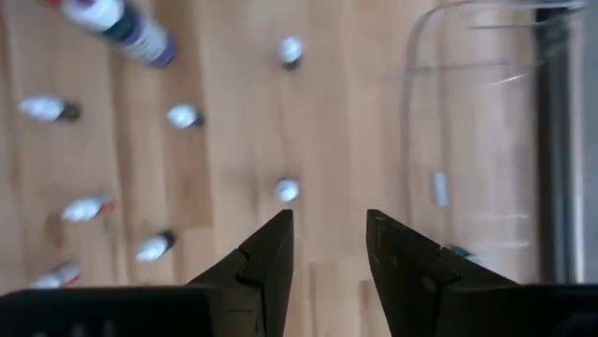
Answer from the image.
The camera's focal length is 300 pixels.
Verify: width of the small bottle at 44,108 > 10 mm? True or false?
true

